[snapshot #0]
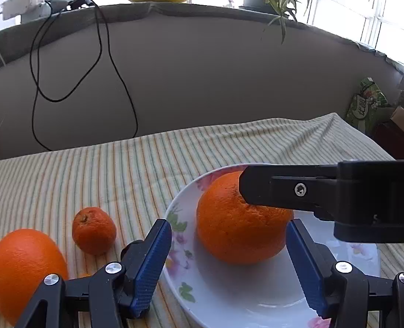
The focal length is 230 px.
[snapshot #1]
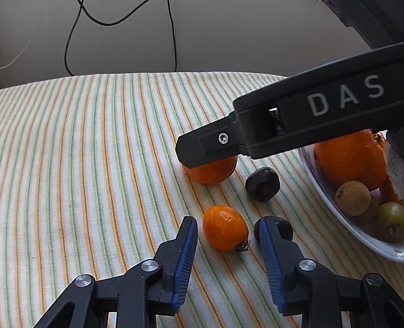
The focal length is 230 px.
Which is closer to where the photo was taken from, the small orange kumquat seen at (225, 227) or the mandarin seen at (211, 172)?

The small orange kumquat

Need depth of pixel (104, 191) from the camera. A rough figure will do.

14 centimeters

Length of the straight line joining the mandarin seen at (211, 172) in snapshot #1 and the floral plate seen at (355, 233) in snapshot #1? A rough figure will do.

10 centimeters

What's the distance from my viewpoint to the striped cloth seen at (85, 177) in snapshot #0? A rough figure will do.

24 centimeters

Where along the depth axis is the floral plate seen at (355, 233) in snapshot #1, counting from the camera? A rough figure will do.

11 centimeters

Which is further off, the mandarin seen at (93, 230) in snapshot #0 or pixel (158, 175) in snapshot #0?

Pixel (158, 175) in snapshot #0

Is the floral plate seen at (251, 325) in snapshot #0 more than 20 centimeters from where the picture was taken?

No

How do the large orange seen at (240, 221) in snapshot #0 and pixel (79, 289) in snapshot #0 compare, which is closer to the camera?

Pixel (79, 289) in snapshot #0

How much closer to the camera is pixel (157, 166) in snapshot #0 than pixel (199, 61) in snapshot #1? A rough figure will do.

22 centimeters

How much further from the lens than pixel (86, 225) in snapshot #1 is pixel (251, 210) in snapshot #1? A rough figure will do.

3 centimeters

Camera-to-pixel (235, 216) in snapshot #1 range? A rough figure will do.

13 centimeters

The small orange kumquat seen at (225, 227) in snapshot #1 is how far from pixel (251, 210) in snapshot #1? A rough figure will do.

4 centimeters

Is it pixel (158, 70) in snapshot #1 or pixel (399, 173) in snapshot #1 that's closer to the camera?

Pixel (399, 173) in snapshot #1

